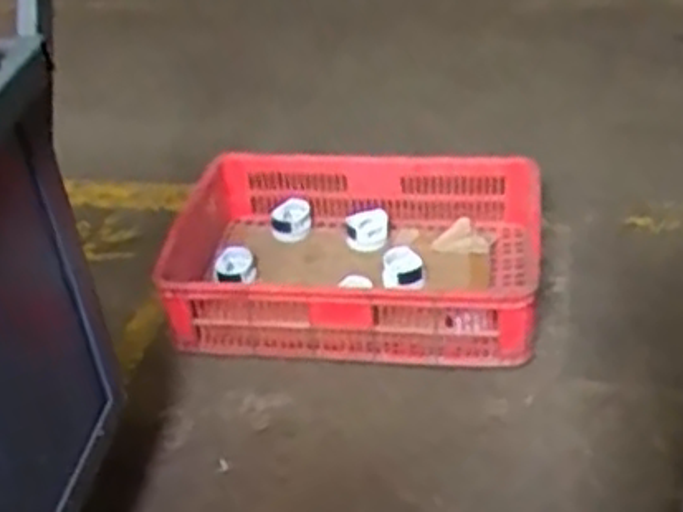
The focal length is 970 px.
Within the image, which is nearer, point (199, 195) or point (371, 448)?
point (371, 448)

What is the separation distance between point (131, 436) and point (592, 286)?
789mm

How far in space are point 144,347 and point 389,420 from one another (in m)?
0.436

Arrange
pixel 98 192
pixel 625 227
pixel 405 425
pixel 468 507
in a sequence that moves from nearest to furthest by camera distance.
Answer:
pixel 468 507 → pixel 405 425 → pixel 625 227 → pixel 98 192

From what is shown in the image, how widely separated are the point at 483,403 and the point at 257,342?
38.4cm

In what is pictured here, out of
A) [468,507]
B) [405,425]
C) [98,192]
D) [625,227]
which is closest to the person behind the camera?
[468,507]

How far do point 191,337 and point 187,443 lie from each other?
0.585ft

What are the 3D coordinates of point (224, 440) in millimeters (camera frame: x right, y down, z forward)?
(-176, 277, 1460)

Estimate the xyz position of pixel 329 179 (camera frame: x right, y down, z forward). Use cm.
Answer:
(-2.2, -14.6, 183.8)

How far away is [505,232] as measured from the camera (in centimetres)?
179.0

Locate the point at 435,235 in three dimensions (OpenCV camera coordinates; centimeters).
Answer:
(17.8, -3.9, 182.5)

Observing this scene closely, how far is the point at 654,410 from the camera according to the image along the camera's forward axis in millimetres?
1455

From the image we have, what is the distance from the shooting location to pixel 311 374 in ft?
5.166

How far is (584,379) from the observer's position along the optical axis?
59.41 inches

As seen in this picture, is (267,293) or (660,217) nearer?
(267,293)

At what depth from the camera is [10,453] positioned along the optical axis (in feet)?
3.261

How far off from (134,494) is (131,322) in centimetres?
32.7

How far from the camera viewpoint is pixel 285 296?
1511mm

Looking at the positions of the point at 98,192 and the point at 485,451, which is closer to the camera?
the point at 485,451

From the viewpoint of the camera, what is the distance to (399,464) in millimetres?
1374

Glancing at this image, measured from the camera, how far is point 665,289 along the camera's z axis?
155.0 centimetres

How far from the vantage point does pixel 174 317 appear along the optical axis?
1.560 meters

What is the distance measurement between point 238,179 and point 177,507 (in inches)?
26.77
